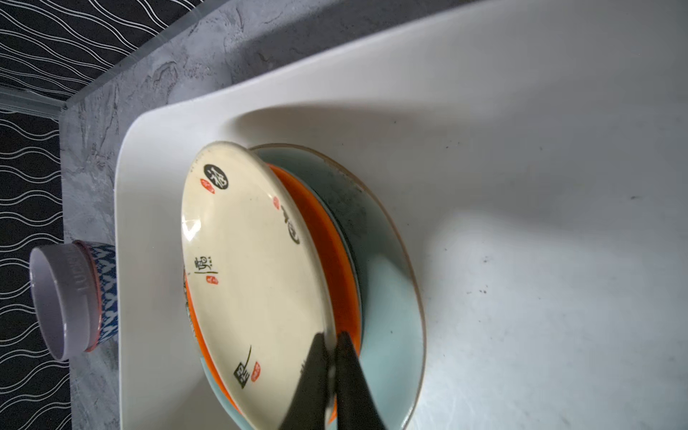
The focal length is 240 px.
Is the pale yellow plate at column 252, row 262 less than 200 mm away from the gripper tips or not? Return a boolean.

true

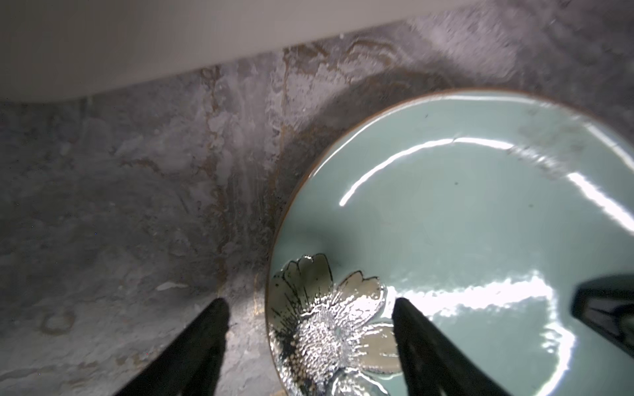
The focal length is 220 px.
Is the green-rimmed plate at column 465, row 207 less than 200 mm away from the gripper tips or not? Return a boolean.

true

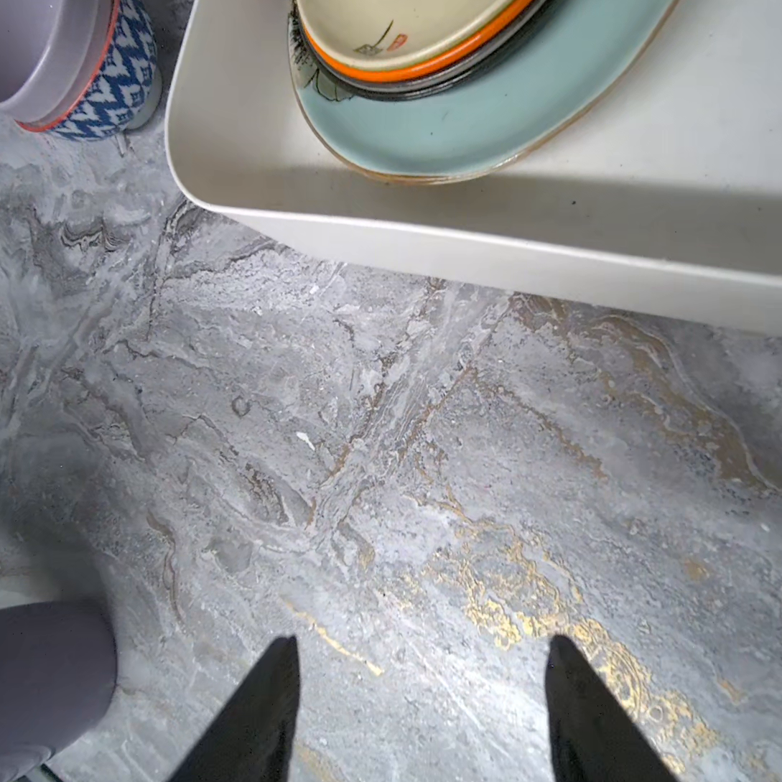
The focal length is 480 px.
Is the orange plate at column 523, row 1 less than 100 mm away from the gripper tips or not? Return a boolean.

false

